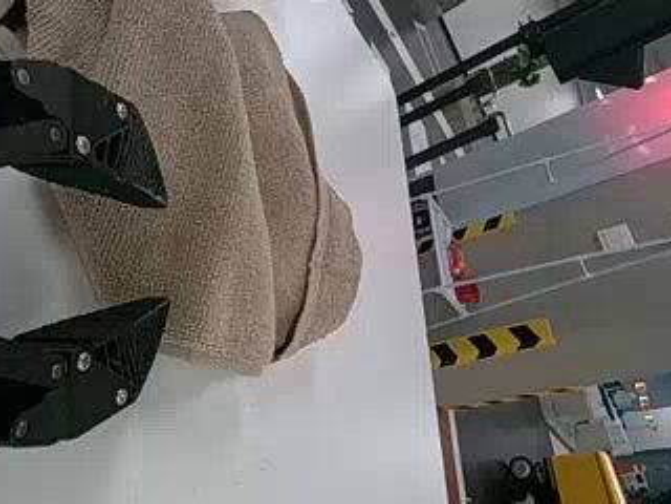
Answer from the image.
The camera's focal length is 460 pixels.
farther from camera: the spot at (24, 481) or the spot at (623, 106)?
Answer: The spot at (623, 106)
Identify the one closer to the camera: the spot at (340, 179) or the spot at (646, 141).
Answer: The spot at (340, 179)
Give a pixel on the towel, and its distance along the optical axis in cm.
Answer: (200, 156), 23.3 cm
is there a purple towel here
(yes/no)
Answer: No
